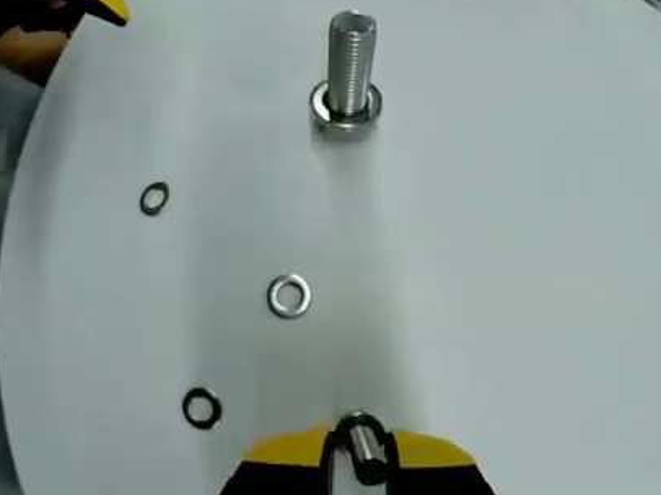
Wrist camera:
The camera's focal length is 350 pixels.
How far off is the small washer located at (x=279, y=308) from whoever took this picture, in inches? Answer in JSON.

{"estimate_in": 5.8}

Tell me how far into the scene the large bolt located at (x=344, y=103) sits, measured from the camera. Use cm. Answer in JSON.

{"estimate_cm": 14.5}

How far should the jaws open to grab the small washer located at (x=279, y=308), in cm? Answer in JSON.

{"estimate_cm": 1.9}

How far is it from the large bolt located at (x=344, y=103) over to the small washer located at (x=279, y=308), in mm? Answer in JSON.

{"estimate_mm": 98}

